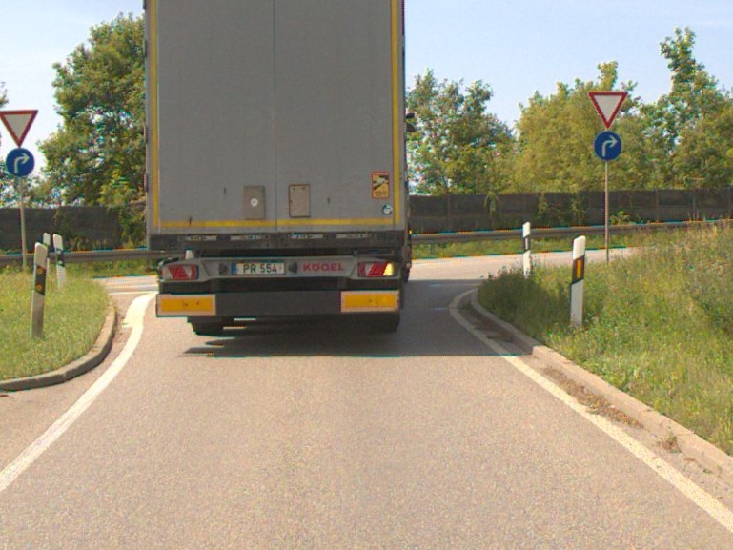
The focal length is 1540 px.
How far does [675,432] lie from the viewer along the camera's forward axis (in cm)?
946

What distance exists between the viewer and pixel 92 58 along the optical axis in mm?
59743

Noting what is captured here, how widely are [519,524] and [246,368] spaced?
7.54 metres

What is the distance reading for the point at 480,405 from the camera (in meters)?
11.2

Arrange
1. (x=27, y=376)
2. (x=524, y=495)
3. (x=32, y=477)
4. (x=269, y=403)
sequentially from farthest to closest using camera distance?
(x=27, y=376) → (x=269, y=403) → (x=32, y=477) → (x=524, y=495)

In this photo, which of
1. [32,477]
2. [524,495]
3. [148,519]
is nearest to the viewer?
[148,519]

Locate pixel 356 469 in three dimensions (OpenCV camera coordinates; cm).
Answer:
(-5, 102, 853)

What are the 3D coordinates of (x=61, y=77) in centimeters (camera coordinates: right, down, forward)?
(-1181, -728, 5961)

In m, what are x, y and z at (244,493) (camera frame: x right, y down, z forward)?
(-0.62, 1.06, 7.94)

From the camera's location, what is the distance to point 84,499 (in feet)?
25.8

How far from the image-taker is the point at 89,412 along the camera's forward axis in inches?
436

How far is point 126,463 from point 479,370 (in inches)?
208

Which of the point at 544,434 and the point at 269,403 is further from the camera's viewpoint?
the point at 269,403

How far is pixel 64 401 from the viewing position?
11.6 meters

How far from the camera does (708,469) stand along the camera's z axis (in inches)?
337

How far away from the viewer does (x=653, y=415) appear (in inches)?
398

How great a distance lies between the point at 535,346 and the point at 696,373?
3.38 metres

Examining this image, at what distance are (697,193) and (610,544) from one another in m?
55.2

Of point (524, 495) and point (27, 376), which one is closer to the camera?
point (524, 495)

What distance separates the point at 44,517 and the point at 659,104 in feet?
217

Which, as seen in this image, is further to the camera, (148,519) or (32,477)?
(32,477)

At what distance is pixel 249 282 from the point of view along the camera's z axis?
1527cm

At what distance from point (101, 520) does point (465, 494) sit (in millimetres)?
1863
